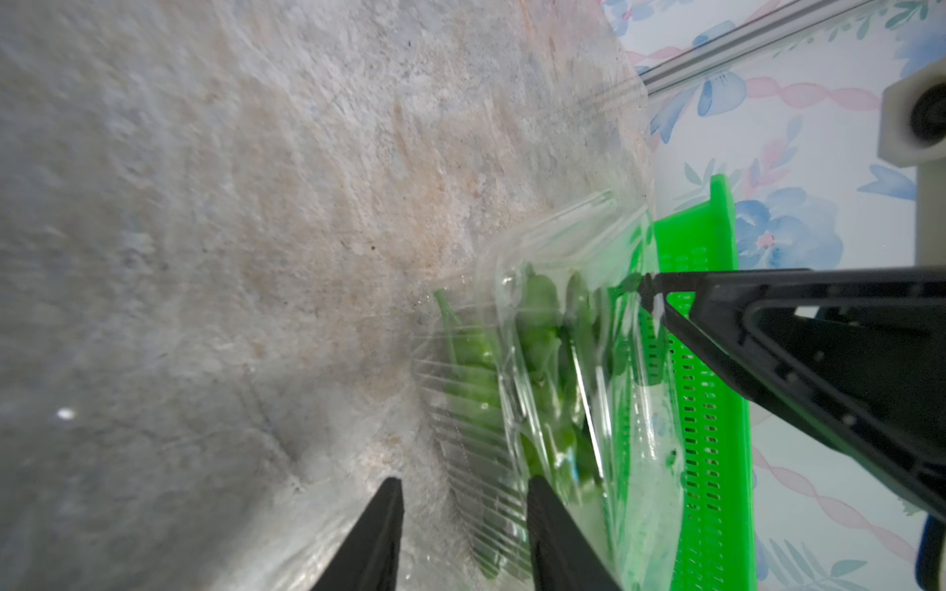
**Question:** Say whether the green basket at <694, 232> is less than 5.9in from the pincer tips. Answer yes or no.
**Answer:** no

